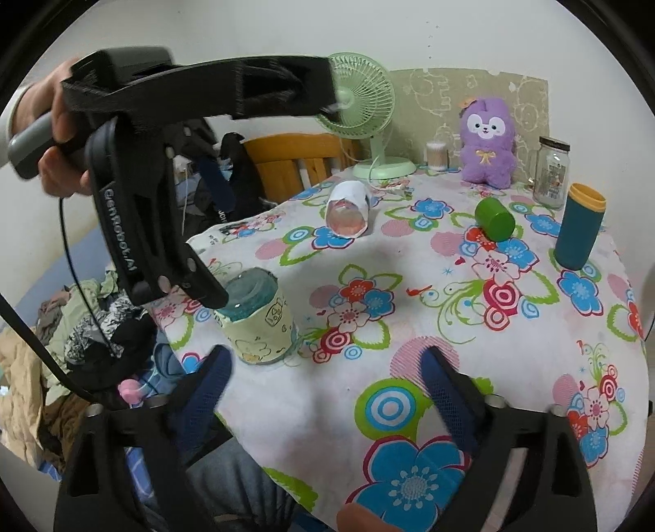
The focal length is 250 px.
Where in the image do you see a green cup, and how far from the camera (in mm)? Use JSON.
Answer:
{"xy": [494, 219], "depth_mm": 276}

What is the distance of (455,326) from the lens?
21.2 centimetres

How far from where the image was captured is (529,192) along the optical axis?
1.327ft

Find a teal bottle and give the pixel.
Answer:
(579, 228)

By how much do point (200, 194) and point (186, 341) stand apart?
981 millimetres

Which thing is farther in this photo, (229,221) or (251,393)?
(229,221)

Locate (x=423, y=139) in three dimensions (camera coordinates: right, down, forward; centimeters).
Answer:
(26.7, -38.5, 58.0)

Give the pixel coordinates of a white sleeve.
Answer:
(15,117)

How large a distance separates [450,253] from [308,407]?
24.7 cm

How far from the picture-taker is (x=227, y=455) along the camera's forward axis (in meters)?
0.316

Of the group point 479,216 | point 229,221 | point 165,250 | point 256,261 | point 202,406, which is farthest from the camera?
point 229,221

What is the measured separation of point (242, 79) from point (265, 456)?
222 millimetres

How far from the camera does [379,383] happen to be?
0.187 meters

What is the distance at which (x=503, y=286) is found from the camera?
231 mm

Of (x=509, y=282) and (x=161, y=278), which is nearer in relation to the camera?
(x=161, y=278)

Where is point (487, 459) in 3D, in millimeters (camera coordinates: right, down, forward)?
(43, 48, 43)

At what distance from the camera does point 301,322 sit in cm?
25.8

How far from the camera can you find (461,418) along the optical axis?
2.70 inches

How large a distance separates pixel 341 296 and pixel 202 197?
1.012m

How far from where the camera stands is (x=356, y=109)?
44.9 cm

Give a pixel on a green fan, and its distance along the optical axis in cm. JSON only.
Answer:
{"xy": [360, 102], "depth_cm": 43.2}

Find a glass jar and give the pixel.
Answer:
(552, 171)

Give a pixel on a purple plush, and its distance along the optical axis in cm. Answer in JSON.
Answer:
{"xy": [487, 139], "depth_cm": 39.5}
